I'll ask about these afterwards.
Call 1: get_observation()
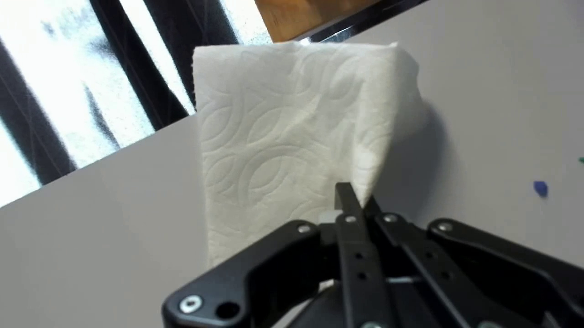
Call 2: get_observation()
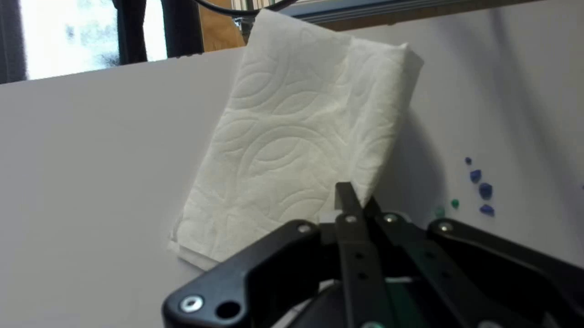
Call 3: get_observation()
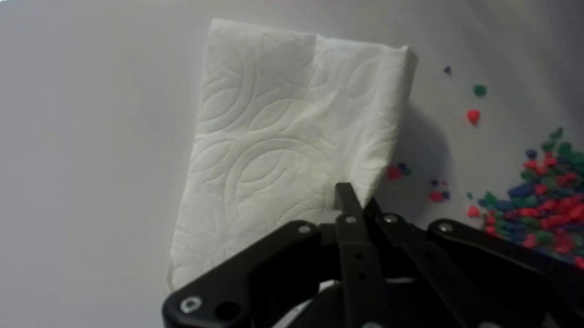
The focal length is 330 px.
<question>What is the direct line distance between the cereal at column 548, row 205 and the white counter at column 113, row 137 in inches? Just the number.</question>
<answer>8.9</answer>
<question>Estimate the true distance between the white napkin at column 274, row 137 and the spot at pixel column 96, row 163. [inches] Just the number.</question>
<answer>3.9</answer>
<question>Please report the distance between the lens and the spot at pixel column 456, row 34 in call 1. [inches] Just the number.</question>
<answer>6.6</answer>
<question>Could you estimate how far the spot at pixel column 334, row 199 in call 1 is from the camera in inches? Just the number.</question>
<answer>6.4</answer>
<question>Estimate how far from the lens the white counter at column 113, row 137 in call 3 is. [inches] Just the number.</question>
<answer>7.0</answer>
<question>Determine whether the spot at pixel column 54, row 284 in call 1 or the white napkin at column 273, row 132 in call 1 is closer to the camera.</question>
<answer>white napkin at column 273, row 132 in call 1</answer>
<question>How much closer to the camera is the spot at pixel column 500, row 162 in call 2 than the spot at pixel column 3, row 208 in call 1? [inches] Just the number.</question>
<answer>1.4</answer>
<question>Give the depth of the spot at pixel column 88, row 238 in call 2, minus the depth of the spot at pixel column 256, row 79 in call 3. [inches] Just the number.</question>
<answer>1.2</answer>
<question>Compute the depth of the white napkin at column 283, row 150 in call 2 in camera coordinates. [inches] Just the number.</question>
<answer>6.6</answer>
